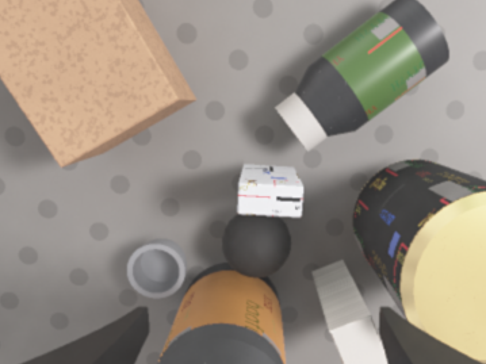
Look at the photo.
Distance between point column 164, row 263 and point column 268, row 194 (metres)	0.10
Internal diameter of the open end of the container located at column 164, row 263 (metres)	0.03
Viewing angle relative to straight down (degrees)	10
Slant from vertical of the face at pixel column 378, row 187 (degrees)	0
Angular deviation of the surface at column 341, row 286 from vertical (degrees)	0
